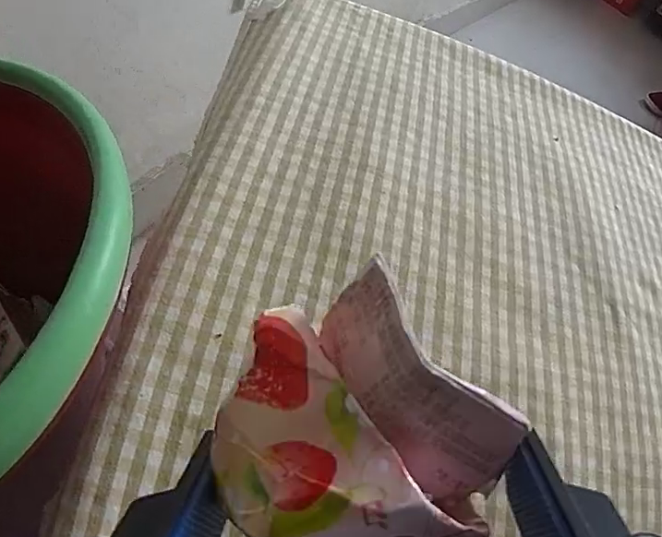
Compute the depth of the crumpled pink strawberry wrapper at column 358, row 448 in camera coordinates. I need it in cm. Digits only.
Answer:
9.5
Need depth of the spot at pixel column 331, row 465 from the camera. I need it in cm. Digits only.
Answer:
9.3
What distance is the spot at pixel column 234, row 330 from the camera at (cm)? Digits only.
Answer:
23.3
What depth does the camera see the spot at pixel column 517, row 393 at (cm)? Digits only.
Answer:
25.2
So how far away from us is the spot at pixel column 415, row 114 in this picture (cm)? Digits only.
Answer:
34.9
